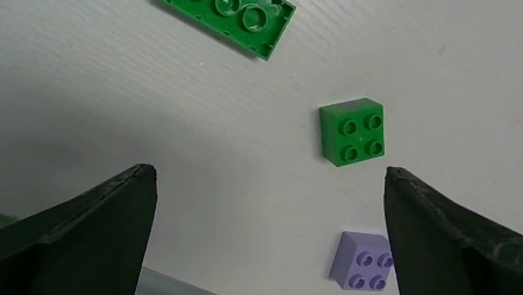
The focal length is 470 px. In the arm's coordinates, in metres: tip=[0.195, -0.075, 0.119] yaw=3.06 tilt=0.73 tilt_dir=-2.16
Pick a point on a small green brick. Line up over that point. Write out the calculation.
Small green brick: pixel (349, 124)
Where the gripper would land: (194, 107)
Gap right in the picture ≈ 0.082 m
Gap up in the picture ≈ -0.012 m
Picture right, in the arm's axes = (cos(yaw), sin(yaw)) = (cos(3.06), sin(3.06)) = (-0.997, 0.082)
Picture up, in the arm's axes = (-sin(yaw), cos(yaw)) = (-0.082, -0.997)
Move = gap right * picture right + gap up * picture up = 0.082 * (-0.997, 0.082) + (-0.012) * (-0.082, -0.997) = (-0.081, 0.019) m
Goal = tip + move = (0.195, -0.075) + (-0.081, 0.019) = (0.114, -0.056) m
Distance to move = sqrt((-0.081)^2 + 0.019^2) = 0.083 m
Lined up already (within 0.02 m)? 0.083 >= 0.02, so no
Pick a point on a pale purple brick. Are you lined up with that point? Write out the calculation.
Pale purple brick: pixel (362, 262)
Where the gripper would land: (194, 107)
Gap right in the picture ≈ 0.095 m
Gap up in the picture ≈ -0.102 m
Picture right, in the arm's axes = (cos(yaw), sin(yaw)) = (cos(3.06), sin(3.06)) = (-0.997, 0.082)
Picture up, in the arm's axes = (-sin(yaw), cos(yaw)) = (-0.082, -0.997)
Move = gap right * picture right + gap up * picture up = 0.095 * (-0.997, 0.082) + (-0.102) * (-0.082, -0.997) = (-0.086, 0.109) m
Goal = tip + move = (0.195, -0.075) + (-0.086, 0.109) = (0.109, 0.034) m
Distance to move = sqrt((-0.086)^2 + 0.109^2) = 0.139 m
Lined up (within 0.02 m)? 0.139 >= 0.02, so no
